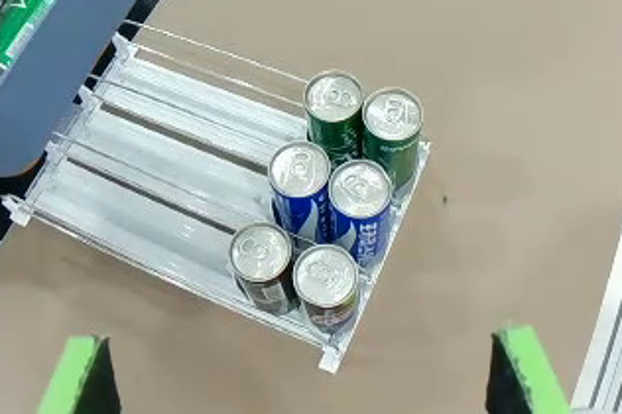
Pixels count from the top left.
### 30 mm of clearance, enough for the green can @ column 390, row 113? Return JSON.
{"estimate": false}

